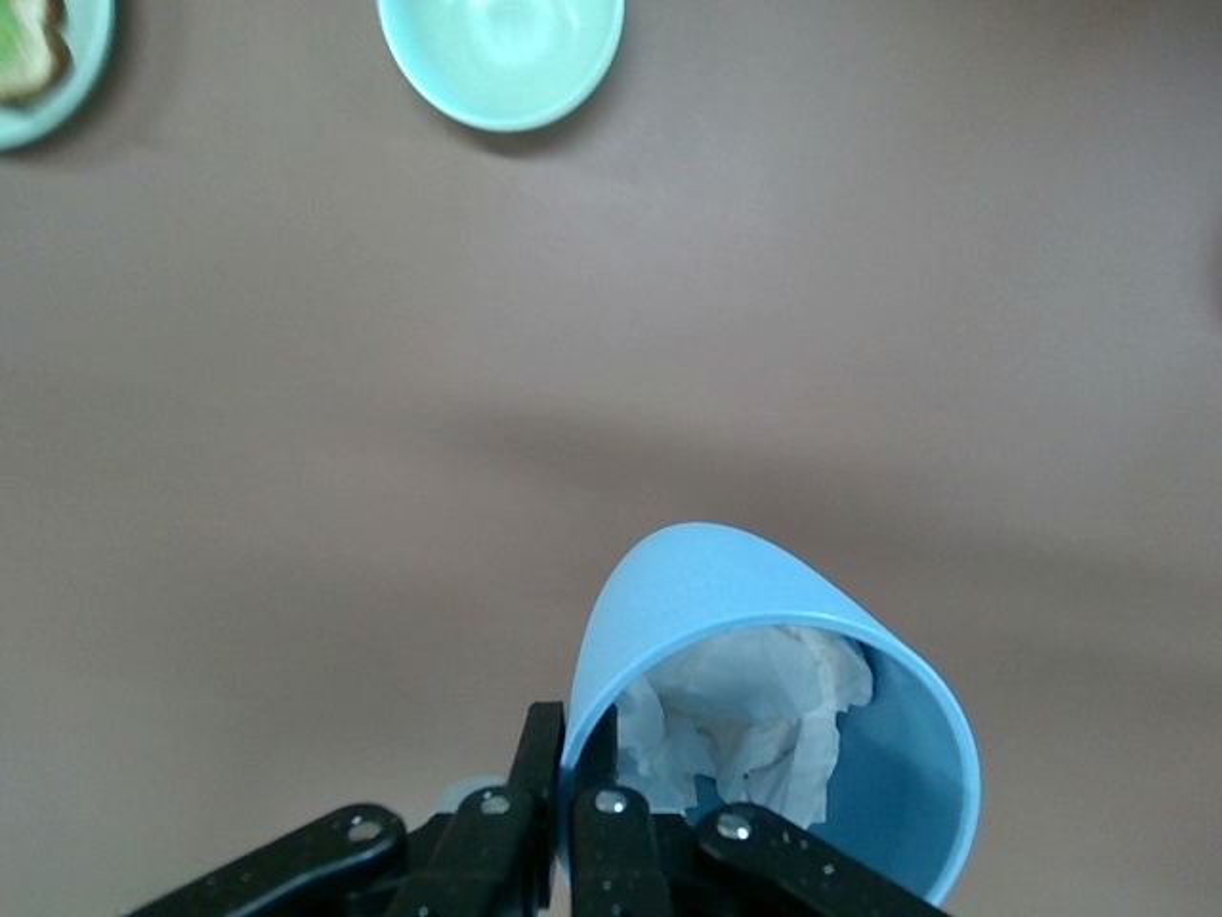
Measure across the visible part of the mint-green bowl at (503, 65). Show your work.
Real size ≈ 11.9 cm
Edges: (400, 65), (608, 65)
Apparent size = 608 − 400 = 208 px
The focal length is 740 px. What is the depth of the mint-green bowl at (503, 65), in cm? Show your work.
Distance = focal length × real size ÷ apparent size = 740 × 11.9 ÷ 208 = 42.3 cm
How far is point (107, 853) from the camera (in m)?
0.603
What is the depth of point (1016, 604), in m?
0.540
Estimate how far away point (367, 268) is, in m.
0.492
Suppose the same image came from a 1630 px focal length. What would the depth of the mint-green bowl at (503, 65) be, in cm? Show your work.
Distance = focal length × real size ÷ apparent size = 1630 × 11.9 ÷ 208 = 93.3 cm
